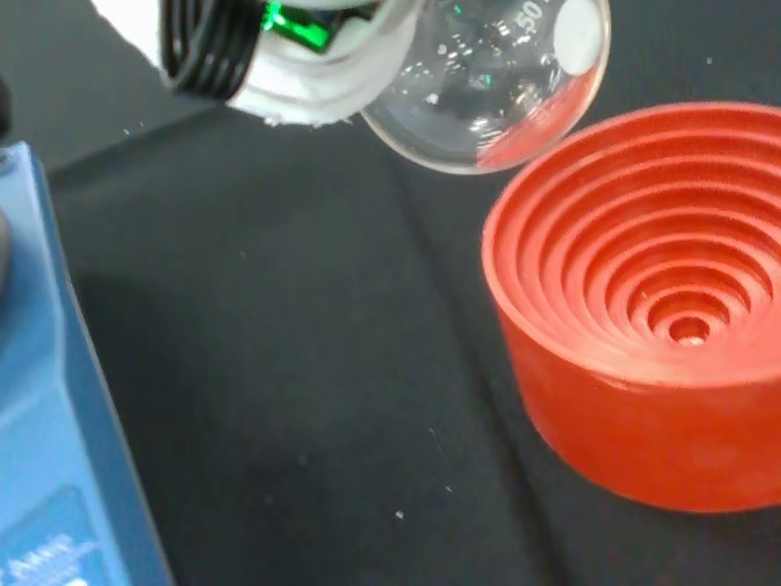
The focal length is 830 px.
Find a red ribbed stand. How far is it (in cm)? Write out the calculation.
Position in the image: (632, 246)
Opposite edges: (631, 114), (631, 498)
Size in pixels = 498 − 114 = 384 px
Actual size ≈ 10.1 cm
Depth = focal length × actual size ÷ size in pixels = 830 × 10.1 ÷ 384 = 21.8 cm
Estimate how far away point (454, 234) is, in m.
0.296
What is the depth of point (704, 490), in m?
0.193
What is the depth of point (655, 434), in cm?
18.4
